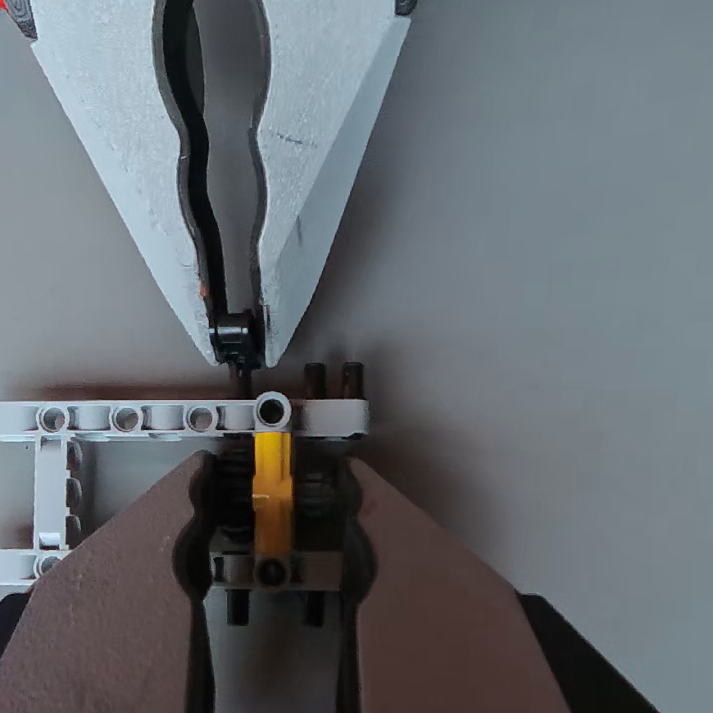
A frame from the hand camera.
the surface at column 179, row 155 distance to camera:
0.127 meters
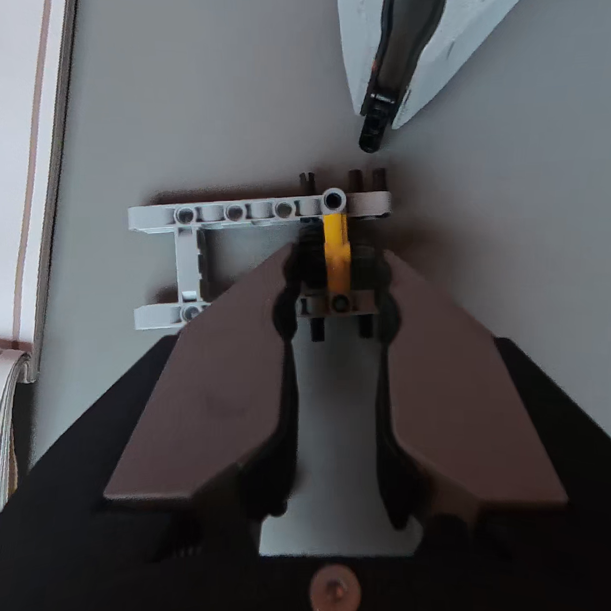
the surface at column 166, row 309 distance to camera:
0.146 meters
